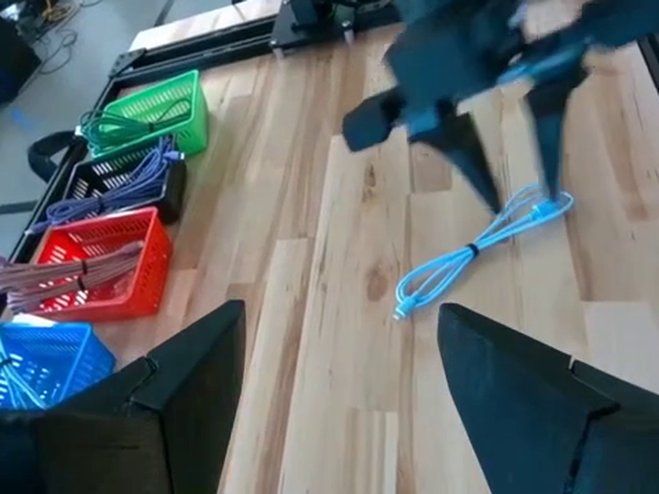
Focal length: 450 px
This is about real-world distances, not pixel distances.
measured distance the spot at pixel (407, 249) to the spot at pixel (304, 114)	25 cm
Euclidean distance the spot at pixel (441, 80) to the spot at pixel (98, 342)	38 cm
the spot at pixel (304, 114) depth (from camera)	57 cm
distance from the spot at pixel (51, 93) to the spot at pixel (423, 220)	355 cm
